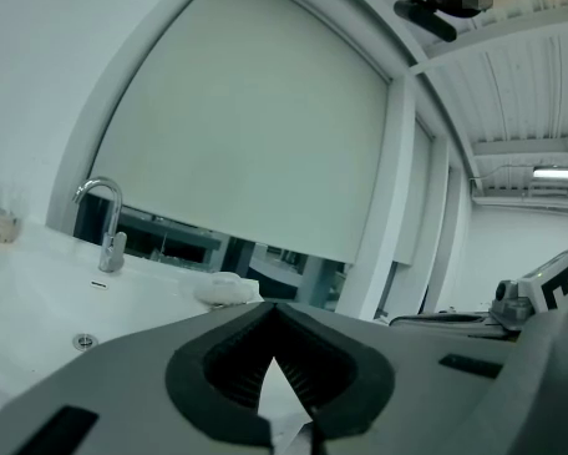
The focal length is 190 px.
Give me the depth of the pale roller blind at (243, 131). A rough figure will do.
74 cm.
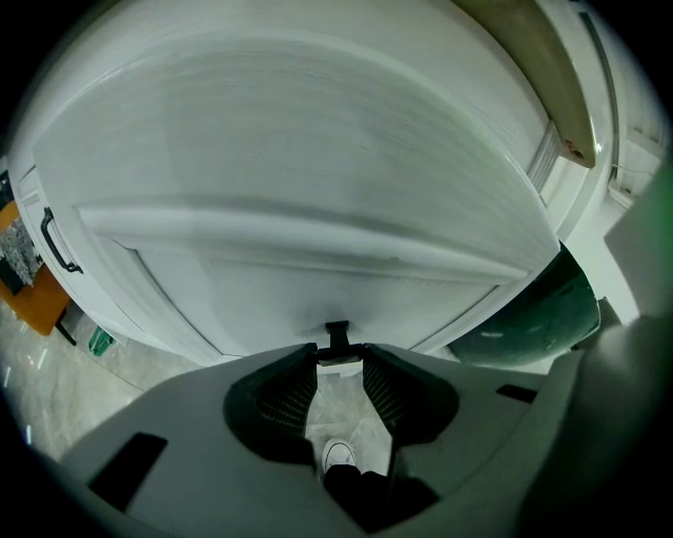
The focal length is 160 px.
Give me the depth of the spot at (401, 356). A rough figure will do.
7 cm.
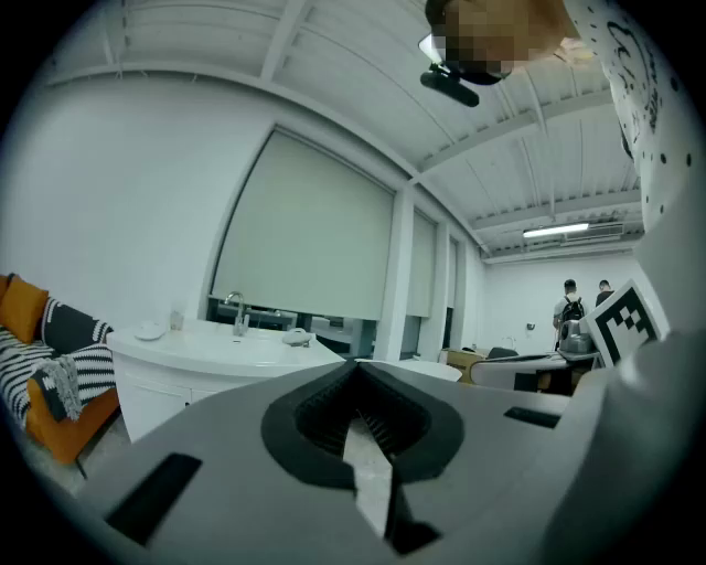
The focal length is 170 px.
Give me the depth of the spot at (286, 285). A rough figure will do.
119 cm.
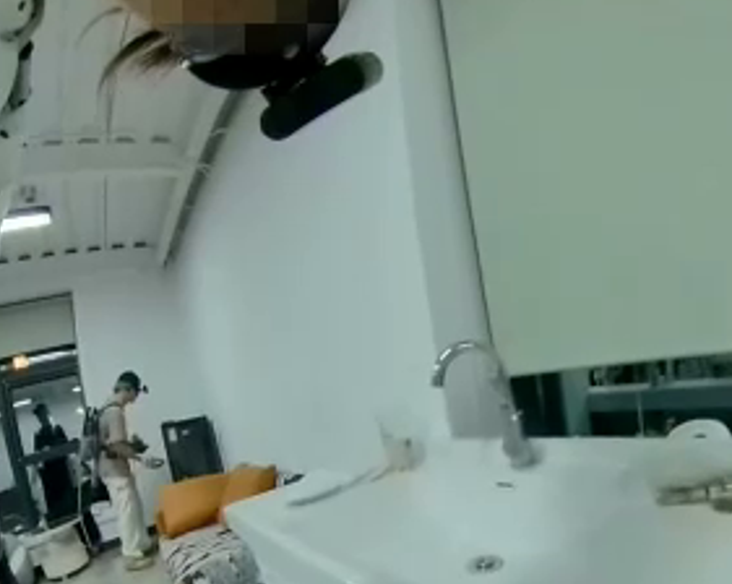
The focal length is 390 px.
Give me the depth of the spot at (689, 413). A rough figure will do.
91 cm.
